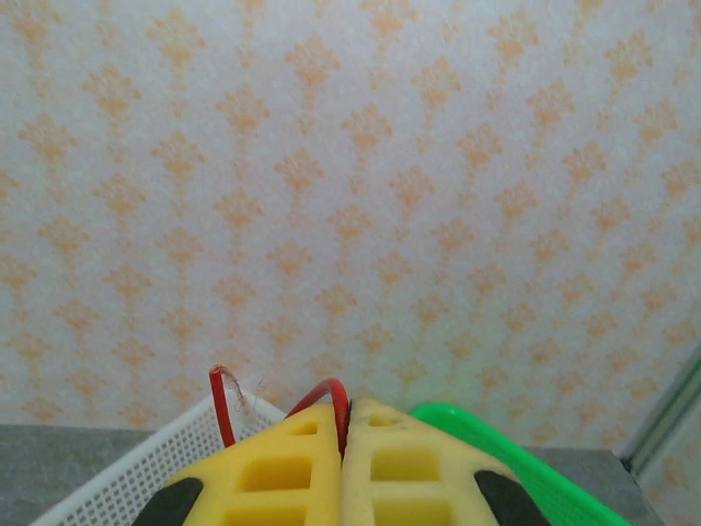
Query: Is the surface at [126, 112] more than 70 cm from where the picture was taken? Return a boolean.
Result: false
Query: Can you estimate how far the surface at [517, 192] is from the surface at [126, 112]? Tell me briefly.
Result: Straight line: 48.4 cm.
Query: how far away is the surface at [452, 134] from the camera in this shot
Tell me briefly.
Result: 52.0 cm.
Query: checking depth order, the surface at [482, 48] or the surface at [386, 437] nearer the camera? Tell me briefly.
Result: Looks like the surface at [386, 437].
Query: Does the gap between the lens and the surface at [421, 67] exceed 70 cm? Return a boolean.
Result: false
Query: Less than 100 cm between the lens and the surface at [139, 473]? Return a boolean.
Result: true
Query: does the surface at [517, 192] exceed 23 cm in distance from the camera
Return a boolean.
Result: true
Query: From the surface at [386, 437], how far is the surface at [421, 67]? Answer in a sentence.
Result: My estimate is 48.4 cm.
